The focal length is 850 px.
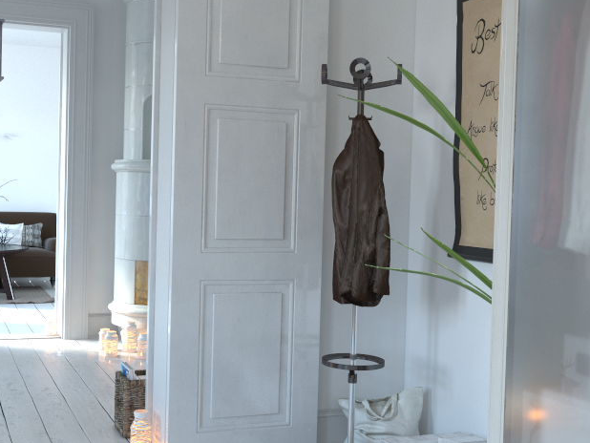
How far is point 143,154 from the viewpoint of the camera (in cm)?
599

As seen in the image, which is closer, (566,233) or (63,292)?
(566,233)

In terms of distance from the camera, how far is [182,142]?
133 inches

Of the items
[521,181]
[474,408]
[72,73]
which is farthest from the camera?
[72,73]

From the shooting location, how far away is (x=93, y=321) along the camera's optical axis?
6344 millimetres

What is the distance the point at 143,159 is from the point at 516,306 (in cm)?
274

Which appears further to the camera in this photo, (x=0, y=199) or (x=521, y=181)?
(x=0, y=199)

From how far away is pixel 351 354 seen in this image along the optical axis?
3.44 m

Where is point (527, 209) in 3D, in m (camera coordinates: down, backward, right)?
(-0.06, -4.65, 1.25)

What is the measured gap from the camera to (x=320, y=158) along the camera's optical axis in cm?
363

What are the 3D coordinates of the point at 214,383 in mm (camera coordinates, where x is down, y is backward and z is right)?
(667, -3476, -333)

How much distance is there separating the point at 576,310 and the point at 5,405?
294 cm

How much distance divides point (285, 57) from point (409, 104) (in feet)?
2.20

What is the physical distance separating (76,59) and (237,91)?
123 inches

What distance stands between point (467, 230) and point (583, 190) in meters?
1.11

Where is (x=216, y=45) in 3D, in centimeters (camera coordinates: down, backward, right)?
(-72, -343, -32)

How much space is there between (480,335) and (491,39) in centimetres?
116

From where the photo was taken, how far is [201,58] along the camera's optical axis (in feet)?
11.1

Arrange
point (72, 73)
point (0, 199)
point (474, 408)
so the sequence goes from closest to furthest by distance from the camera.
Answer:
point (474, 408)
point (72, 73)
point (0, 199)

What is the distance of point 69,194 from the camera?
20.3 ft

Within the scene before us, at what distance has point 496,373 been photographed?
2111 mm

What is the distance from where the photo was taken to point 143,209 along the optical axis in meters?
5.92

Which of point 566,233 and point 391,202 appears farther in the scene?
point 566,233
